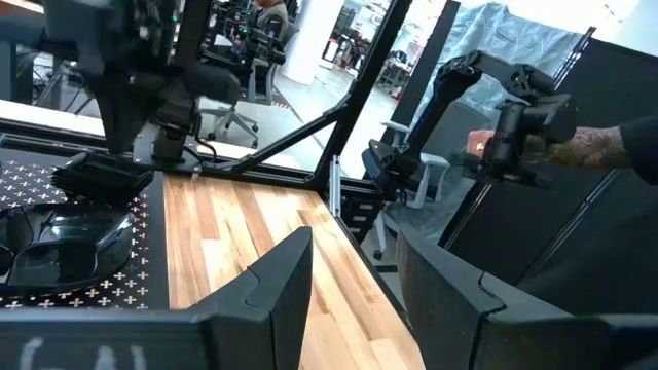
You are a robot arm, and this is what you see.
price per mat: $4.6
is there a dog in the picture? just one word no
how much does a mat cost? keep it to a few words $4.6 per mat
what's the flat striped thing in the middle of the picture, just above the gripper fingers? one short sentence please it's a light wooden work surface.
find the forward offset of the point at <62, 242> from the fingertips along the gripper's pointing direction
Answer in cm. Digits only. 10.7
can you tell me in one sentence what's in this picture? a tilted view past dark gripper fingers shows a wooden work surface with black items on a patterned mat to the left, a black robot arm and a person's tattooed arm to the right, and an office-like space behind.
